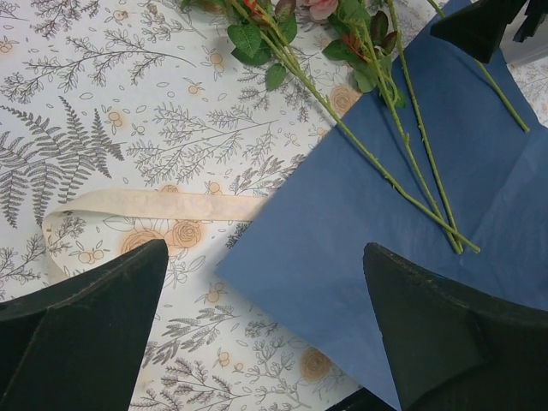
Which way should the end effector shift to line up with the paper at <295, 261>, left or right?

right

Should the end effector go left or right so it's aligned with the pink rose?

right

How far must the arm move sideways so the gripper is aligned with the beige ribbon (cm)?

left by 12.4

How far does the hand have to reach forward to get level with the paper at <295, 261> (cm)?

10.2

How far forward is the pink rose, measured from the fingertips along where the gripper points (cm)?

31.9

